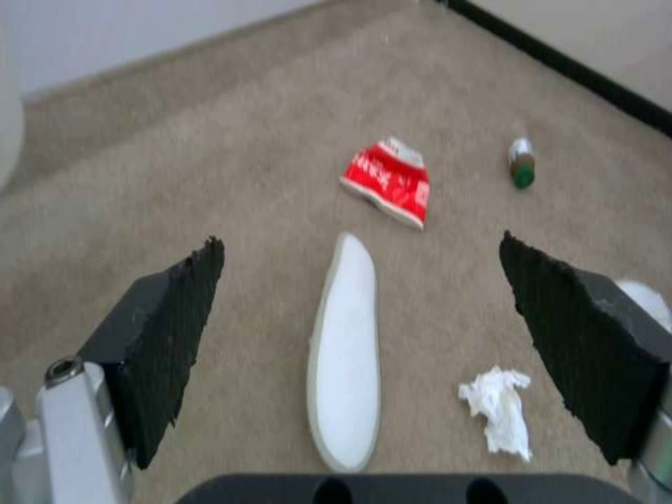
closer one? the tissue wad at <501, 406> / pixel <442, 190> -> the tissue wad at <501, 406>
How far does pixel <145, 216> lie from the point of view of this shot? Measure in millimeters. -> approx. 501 mm
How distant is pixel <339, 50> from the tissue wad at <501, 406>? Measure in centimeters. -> approx. 78.7 cm
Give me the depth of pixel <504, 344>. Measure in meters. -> approx. 0.513 m
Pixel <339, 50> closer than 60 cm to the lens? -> no
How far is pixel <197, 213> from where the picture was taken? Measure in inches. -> approx. 20.7 in
